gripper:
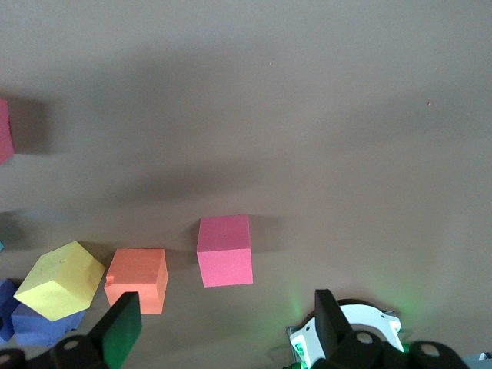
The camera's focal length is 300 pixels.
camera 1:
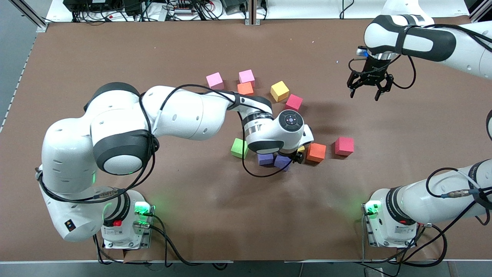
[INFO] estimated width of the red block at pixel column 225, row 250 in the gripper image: 6 centimeters
